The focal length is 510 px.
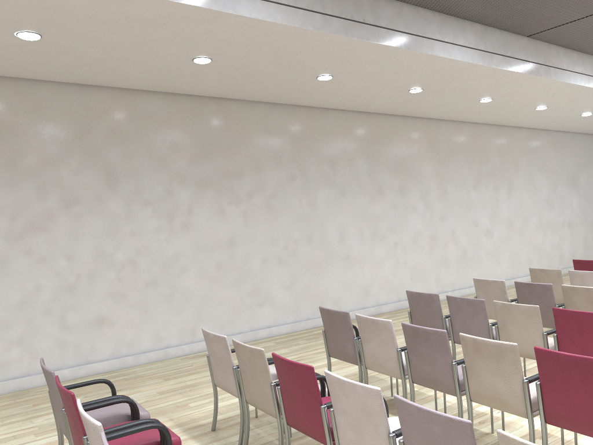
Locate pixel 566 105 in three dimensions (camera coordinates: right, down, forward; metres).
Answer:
(4.88, -2.12, 9.27)

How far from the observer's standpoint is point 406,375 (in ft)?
14.1

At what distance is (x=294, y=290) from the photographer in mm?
7962

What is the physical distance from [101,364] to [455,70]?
5.70m

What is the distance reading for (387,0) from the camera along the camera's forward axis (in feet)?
17.6

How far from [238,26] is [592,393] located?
390 centimetres

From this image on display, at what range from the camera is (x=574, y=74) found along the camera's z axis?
7.58 metres

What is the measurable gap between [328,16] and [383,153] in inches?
176

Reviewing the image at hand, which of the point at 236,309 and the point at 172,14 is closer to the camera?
the point at 172,14

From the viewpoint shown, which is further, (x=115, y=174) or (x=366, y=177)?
(x=366, y=177)

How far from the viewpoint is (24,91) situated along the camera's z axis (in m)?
5.86

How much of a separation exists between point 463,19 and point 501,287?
321cm

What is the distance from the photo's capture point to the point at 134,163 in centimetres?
657

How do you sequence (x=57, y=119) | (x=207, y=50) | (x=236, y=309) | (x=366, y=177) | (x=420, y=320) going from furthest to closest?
(x=366, y=177) → (x=236, y=309) → (x=57, y=119) → (x=420, y=320) → (x=207, y=50)

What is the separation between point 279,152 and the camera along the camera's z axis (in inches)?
309

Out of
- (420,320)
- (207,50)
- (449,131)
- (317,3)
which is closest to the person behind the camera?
(317,3)

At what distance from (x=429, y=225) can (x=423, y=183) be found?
80 cm

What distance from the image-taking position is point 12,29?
173 inches

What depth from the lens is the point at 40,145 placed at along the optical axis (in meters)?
5.94

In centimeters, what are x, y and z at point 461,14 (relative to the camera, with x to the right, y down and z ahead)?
(191, -241, 593)

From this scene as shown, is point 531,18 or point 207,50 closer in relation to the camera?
point 207,50

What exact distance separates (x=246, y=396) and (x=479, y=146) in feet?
28.2

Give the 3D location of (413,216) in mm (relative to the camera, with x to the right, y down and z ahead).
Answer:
(2169, -122, 9545)
